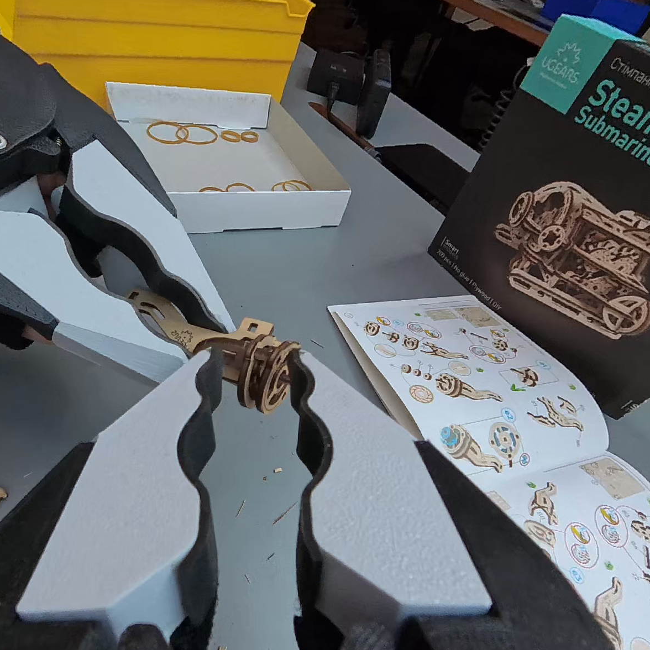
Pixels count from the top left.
Which is closer: the yellow bin near <134, 15>, pixel <478, 496>? Answer in a sentence. -> Pixel <478, 496> sits closer.
Which is closer: pixel <215, 608>, pixel <137, 434>? Answer in a sentence. -> Pixel <137, 434> sits closer.
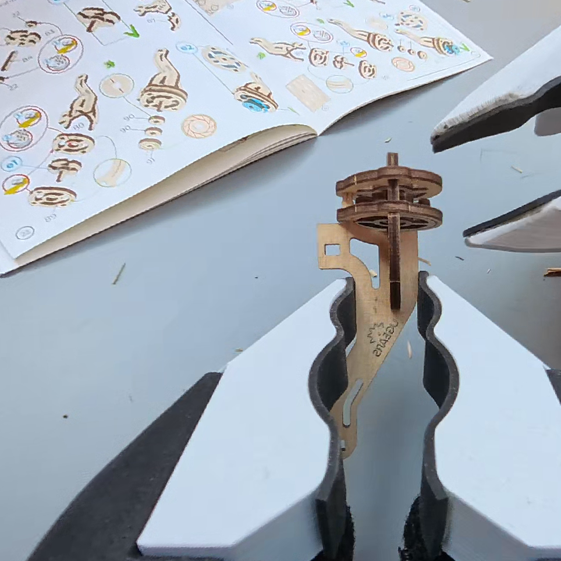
Which is closer: the stacked discs near <389, 201>, pixel <159, 286>? Answer in a sentence. -> The stacked discs near <389, 201> sits closer.
Which is closer: pixel <234, 464>, pixel <54, 41>? Answer in a sentence. -> Pixel <234, 464> sits closer.
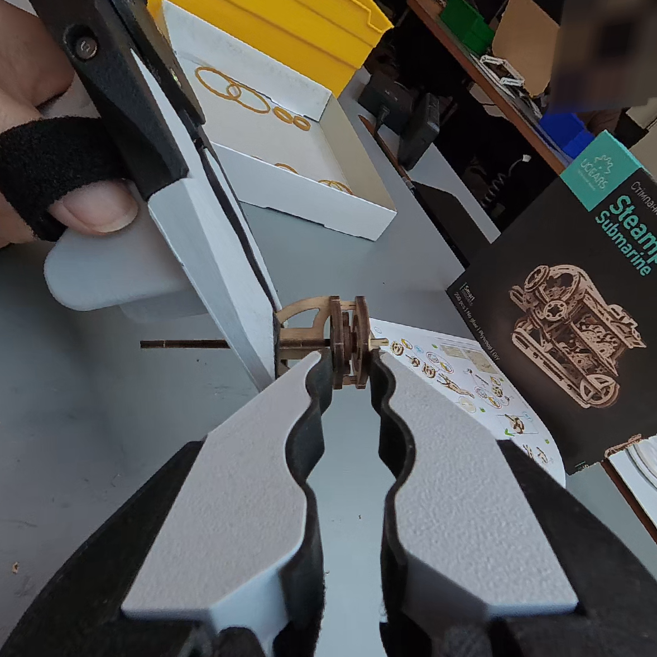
Which is closer: the white tray near <361, 215>, the axle near <182, 344>? Answer in a sentence. -> The axle sits closer.
Which is closer: pixel <508, 552>, the black box card near <623, 307>? Answer in a sentence. -> Pixel <508, 552> sits closer.
